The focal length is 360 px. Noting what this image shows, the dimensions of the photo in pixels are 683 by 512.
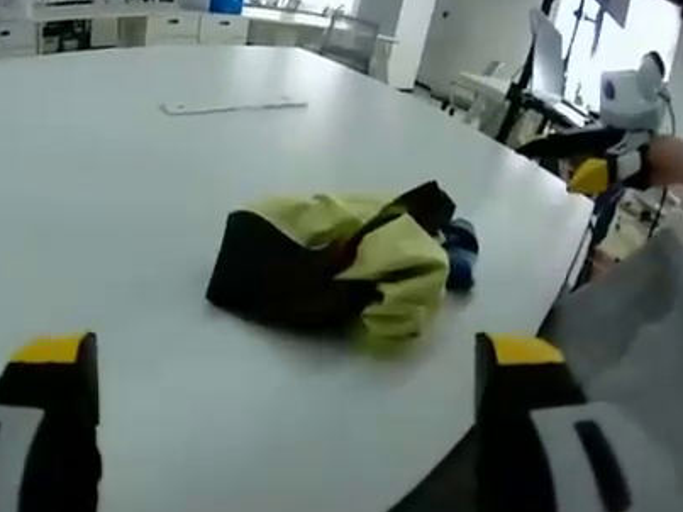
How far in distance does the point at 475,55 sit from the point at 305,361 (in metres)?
5.428

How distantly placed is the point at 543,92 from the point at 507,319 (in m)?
0.886

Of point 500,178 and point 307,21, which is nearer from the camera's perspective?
point 500,178

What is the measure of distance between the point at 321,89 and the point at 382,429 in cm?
78.4

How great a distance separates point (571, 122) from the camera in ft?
2.620

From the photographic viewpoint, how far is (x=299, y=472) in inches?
7.55

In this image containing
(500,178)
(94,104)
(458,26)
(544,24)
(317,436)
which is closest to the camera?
(317,436)

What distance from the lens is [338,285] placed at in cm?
27.1

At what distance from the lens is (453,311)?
33.7 cm

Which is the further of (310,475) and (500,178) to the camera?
(500,178)

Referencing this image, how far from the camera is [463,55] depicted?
14.717ft

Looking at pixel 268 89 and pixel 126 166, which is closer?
pixel 126 166

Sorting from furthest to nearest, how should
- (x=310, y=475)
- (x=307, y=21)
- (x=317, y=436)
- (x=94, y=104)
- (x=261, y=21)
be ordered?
(x=307, y=21) → (x=261, y=21) → (x=94, y=104) → (x=317, y=436) → (x=310, y=475)

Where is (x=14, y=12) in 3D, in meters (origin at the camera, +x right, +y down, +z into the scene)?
(-1.856, -1.317, 1.020)

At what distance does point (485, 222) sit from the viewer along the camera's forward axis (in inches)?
19.31

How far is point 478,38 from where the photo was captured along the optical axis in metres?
4.229

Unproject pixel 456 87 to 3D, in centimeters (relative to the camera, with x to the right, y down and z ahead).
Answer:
(117.5, -155.9, 307.4)

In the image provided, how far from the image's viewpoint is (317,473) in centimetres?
19.4

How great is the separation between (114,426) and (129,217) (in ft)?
0.691

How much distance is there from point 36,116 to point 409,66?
4.877 meters

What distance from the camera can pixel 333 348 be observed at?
10.66 inches

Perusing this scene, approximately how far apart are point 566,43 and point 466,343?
5132 millimetres

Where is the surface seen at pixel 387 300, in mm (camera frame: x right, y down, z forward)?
(32, 32, 250)
